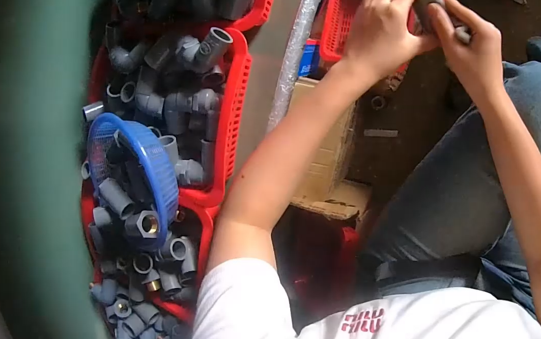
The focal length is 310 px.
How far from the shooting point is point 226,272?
0.905 ft

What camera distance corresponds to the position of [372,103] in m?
0.929

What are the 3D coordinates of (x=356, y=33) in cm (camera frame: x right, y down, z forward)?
(9.4, -15.9, 32.9)

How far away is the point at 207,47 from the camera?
0.303 meters

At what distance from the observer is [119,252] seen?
448mm

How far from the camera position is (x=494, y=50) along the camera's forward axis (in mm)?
260

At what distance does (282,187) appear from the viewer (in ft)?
1.129

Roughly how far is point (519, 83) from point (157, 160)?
0.441 meters

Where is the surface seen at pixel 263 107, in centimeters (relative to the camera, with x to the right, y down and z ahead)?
(-1.0, -7.9, 39.8)

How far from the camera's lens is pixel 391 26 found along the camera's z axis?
29.7 centimetres

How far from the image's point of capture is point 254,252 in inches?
12.80

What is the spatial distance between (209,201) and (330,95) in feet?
0.600

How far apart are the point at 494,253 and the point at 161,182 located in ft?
1.530

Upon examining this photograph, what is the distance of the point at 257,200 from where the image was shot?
0.338 m

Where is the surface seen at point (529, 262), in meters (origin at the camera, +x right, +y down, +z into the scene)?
(0.307, 0.116, 0.271)
